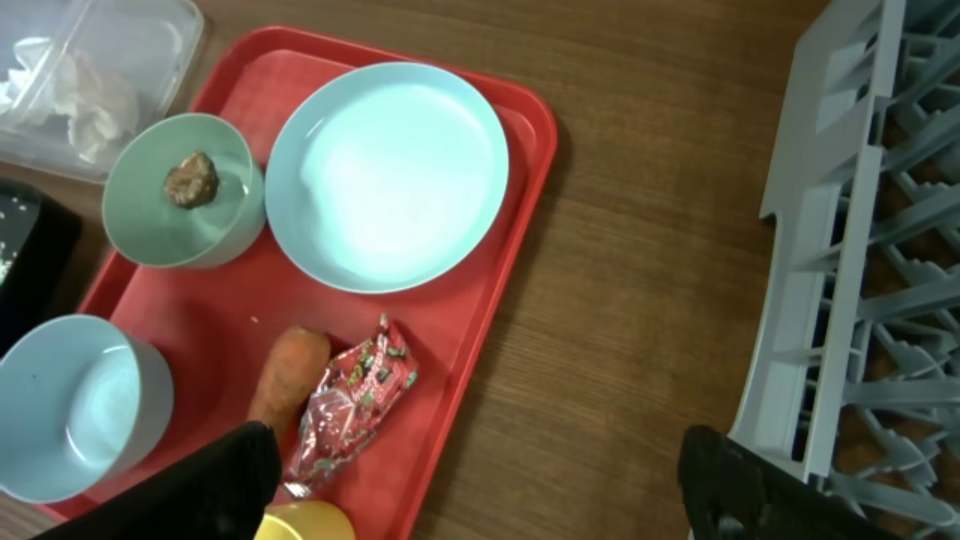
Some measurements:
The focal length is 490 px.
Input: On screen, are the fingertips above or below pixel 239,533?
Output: above
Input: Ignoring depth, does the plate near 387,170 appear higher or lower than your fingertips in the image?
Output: higher
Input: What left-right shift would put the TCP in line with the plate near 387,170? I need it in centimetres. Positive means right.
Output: -7
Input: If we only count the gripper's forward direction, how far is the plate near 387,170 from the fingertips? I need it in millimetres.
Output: 303
